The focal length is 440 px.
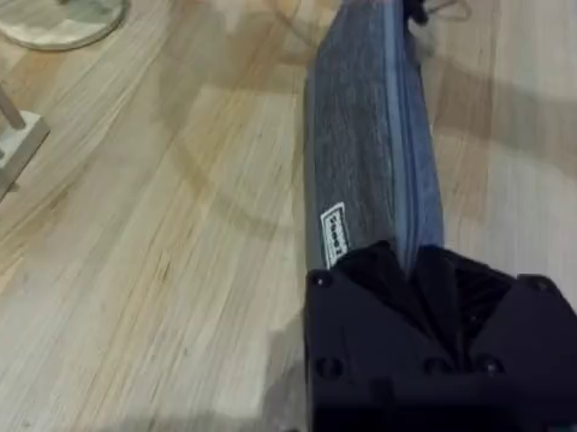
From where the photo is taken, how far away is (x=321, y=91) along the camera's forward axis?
0.876ft

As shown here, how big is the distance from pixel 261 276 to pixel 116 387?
9.9 cm

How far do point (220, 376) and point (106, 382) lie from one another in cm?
6.0

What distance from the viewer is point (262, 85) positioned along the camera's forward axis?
0.349m

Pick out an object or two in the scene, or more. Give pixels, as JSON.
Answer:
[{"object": "bag", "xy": [370, 156]}]

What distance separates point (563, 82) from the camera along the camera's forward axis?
1.255 ft

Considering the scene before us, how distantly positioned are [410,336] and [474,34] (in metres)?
0.380

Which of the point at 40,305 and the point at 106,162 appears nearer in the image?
the point at 40,305

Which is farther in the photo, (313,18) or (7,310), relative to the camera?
(313,18)

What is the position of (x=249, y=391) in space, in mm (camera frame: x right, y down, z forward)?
(-21, 96, 239)

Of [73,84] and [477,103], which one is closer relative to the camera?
[73,84]

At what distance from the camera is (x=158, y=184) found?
11.71 inches

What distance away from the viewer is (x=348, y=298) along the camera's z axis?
0.426ft

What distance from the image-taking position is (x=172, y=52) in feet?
1.176

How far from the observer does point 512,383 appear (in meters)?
0.087

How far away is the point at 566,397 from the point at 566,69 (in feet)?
1.321

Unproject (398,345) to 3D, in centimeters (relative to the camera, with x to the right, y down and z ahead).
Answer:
(2.8, 3.3, 10.9)

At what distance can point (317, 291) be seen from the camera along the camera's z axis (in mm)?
134
